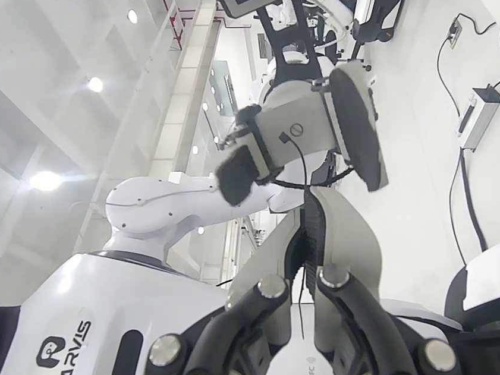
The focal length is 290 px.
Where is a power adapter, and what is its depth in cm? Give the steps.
Position in the image: (484, 103)
Edges: (460, 145), (491, 86)
Span in the image = √((491 - 460)² + (145 - 86)²) = 67 px
True span ≈ 27.3 cm
Distance from the camera = focal length · true span / span in the image = 290 · 27.3 / 67 = 118.2 cm
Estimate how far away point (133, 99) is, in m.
4.72
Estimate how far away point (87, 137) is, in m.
3.96
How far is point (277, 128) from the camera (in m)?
0.18
